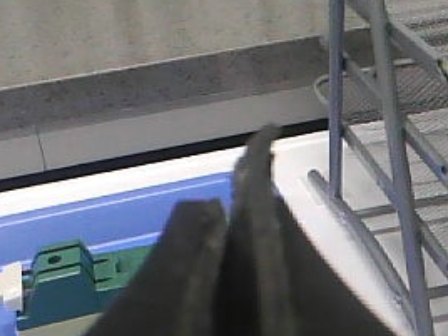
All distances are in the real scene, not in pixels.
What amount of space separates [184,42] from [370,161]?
253 millimetres

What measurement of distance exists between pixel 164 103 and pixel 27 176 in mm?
138

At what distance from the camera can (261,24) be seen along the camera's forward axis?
752mm

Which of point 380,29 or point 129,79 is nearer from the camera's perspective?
point 380,29

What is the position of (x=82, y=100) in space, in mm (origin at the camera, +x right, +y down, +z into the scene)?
(-121, -57, 701)

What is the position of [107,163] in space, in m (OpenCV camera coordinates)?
(-0.104, -0.005, 0.741)

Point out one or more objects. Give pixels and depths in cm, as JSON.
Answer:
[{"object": "green block", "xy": [67, 286], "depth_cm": 51.8}, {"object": "rack", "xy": [393, 151], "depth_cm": 45.2}]

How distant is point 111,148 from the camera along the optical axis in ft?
2.41

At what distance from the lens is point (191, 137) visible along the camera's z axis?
74.3 cm

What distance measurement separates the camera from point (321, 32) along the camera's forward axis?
0.72 m

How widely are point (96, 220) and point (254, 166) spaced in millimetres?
509

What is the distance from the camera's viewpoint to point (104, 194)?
0.69 metres

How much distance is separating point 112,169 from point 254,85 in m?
0.15

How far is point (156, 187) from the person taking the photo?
636 mm

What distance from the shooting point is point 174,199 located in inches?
24.82

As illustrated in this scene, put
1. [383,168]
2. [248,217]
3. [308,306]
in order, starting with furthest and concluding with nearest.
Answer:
[383,168] > [248,217] > [308,306]

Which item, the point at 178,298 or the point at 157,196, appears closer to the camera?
the point at 178,298

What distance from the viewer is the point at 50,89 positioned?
69.0cm
